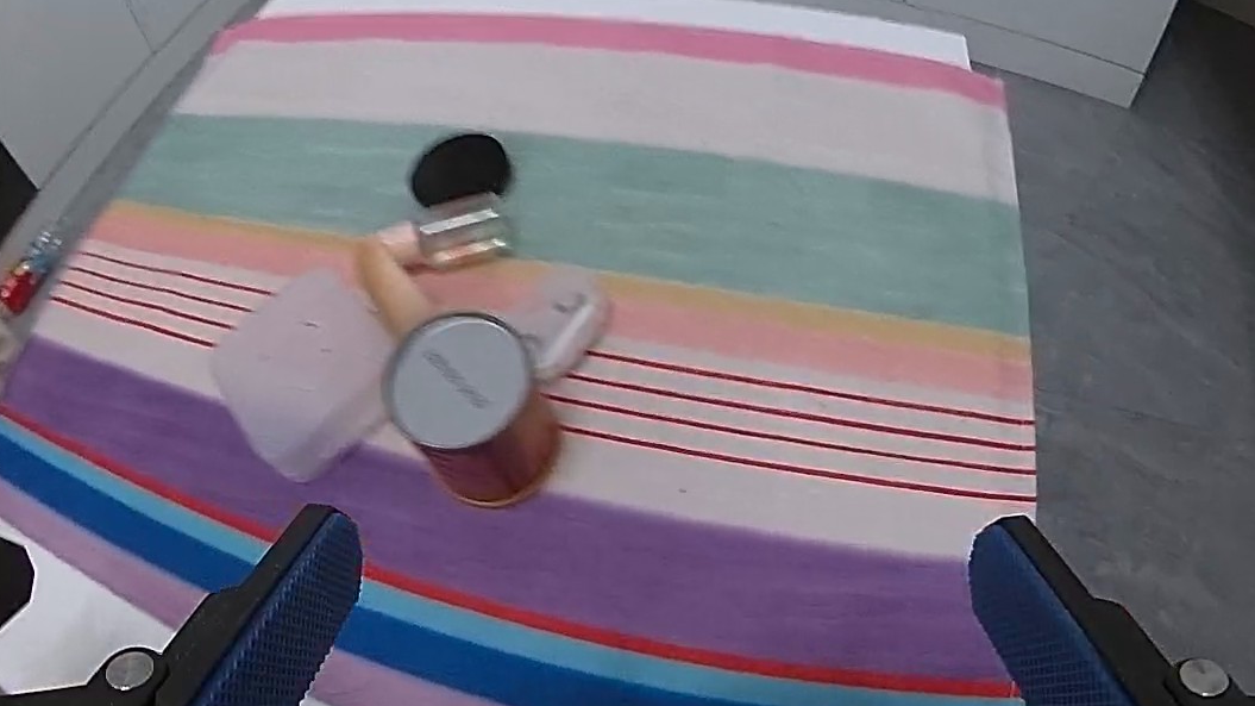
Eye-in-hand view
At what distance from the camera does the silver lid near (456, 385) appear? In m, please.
0.250 m.
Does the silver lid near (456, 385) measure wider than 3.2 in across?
No.
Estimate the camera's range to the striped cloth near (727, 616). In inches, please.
10.1 in.
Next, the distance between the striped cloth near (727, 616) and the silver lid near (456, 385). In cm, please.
13.1 cm.
